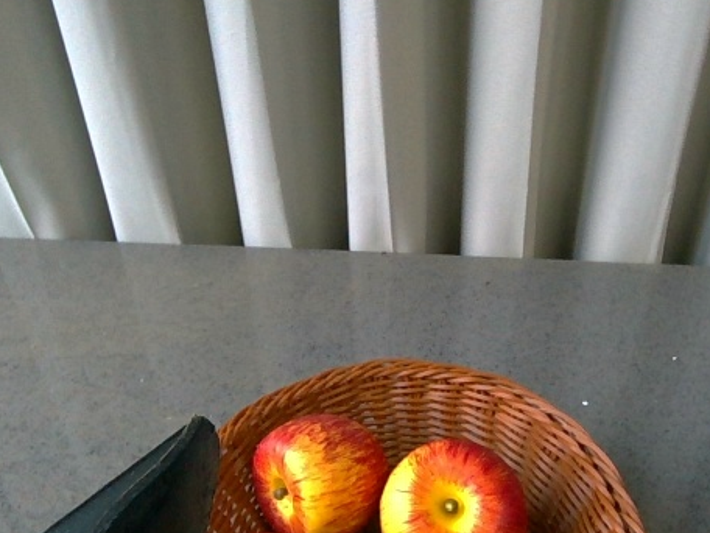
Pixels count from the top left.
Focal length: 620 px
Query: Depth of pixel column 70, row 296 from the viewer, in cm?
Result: Approximately 65 cm.
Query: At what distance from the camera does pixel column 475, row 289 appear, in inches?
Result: Approximately 24 in.
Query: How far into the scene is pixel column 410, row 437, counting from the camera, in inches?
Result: Approximately 16 in.
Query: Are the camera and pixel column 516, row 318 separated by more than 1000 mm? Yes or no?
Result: No.
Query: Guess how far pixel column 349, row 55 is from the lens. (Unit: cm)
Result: Approximately 59 cm.
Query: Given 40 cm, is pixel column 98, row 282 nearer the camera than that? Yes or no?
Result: No.
